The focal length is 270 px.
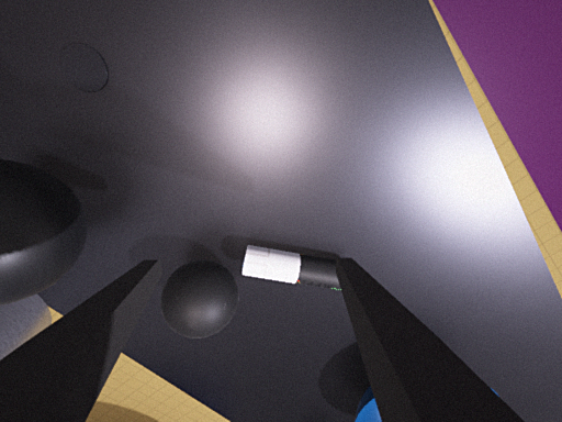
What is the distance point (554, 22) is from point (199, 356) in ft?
4.147

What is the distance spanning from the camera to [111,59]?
127 mm

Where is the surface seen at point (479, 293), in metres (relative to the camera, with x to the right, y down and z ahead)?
(0.141, 0.059, 0.192)

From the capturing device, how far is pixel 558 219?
43.16 inches

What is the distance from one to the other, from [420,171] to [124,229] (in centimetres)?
18.0

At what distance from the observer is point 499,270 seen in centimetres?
18.3

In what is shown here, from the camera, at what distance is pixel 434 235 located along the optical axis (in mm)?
171

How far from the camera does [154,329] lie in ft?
0.672

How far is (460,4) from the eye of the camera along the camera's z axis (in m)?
0.786

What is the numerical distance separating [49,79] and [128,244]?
0.096m

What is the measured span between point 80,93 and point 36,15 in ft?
0.109

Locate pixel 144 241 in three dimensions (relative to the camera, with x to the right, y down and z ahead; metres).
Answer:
(-0.087, 0.019, 0.171)

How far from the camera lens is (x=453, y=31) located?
81.4 cm

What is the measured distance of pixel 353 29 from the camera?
12.3 cm

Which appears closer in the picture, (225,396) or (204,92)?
(204,92)

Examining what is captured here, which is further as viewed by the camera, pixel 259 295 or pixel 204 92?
pixel 259 295

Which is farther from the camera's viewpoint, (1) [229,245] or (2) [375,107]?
(1) [229,245]
